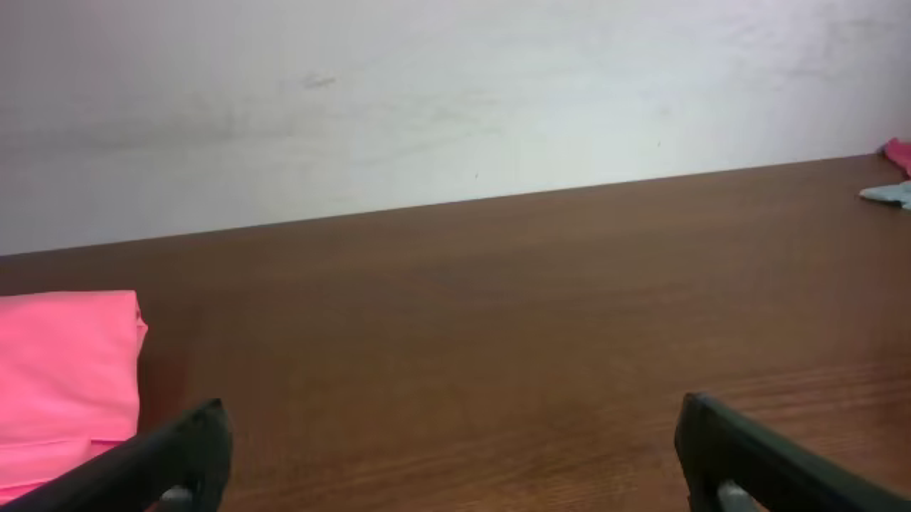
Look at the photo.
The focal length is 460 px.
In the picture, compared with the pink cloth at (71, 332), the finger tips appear lower.
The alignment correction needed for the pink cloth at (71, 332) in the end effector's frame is 11 in to the left and 5 in down.
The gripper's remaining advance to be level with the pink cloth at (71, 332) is 8 in.
